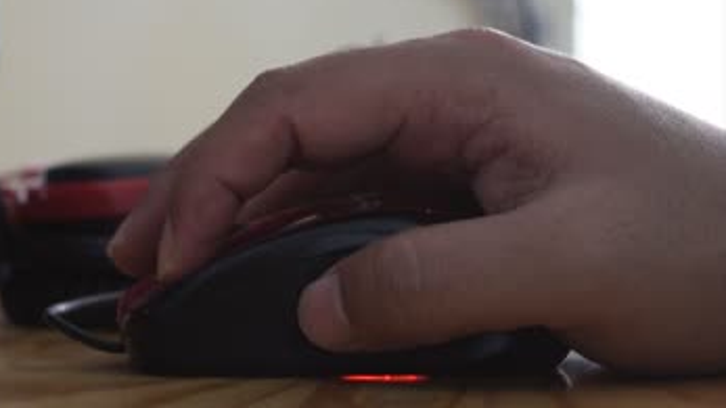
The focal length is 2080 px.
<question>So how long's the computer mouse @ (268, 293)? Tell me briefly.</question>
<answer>4.5 inches end to end.</answer>
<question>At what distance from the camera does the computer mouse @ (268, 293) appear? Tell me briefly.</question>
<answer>Roughly 21.0 inches from the viewpoint.</answer>
